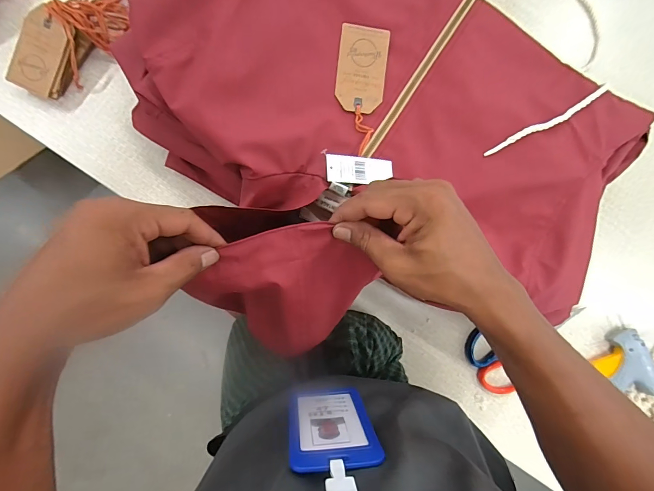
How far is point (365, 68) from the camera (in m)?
0.408
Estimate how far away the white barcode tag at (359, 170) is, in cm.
39.3
